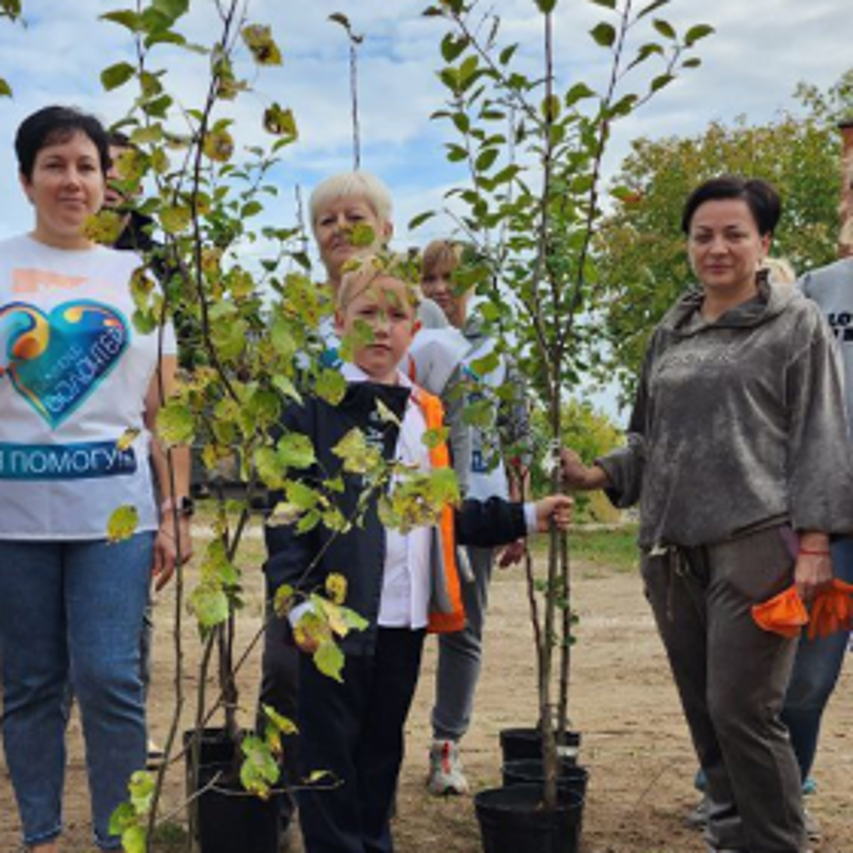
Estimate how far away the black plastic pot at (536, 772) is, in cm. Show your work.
Opposite edges: (501, 767), (588, 780)
Real size ≈ 23.2 cm
Apparent size = √((588 - 501)² + (780 - 767)²) = 88 px
Focal length ≈ 1320 px
Distance = focal length · real size / apparent size = 1320 · 23.2 / 88 = 348.0 cm
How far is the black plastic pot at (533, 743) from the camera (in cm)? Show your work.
Opposite edges: (499, 743), (582, 744)
Real size ≈ 24.4 cm
Apparent size = √((582 - 499)² + (744 - 743)²) = 83 px
Distance = focal length · real size / apparent size = 1320 · 24.4 / 83 = 388.0 cm
